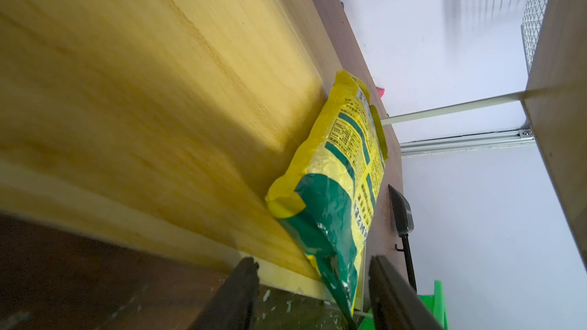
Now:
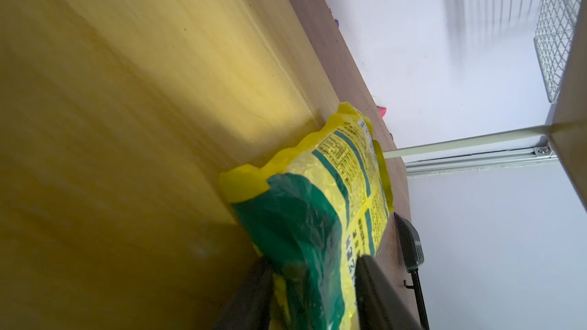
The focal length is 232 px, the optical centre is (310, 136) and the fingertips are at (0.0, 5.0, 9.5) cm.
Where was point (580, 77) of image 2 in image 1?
[541, 56]
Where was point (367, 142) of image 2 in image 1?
[366, 112]
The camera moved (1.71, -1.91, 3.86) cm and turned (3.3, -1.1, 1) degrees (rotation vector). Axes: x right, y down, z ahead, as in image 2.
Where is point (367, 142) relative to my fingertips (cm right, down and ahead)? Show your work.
Same point in image 1: (366, 112)
Lens distortion: small, but non-square pixels can throw off triangulation
Depth ≈ 16.2 cm
Right of the camera = (x - centre x) × depth / focal length = (367 - 310) × 16.2 / 232 = 4.0 cm
Down from the camera = (y - centre y) × depth / focal length = (142 - 136) × 16.2 / 232 = 0.4 cm
Offset = (right, down, depth) - fingertips = (4.0, 0.4, 16.2) - (0.0, 5.0, 9.5) = (4.0, -4.6, 6.7) cm
Between the fingers? no
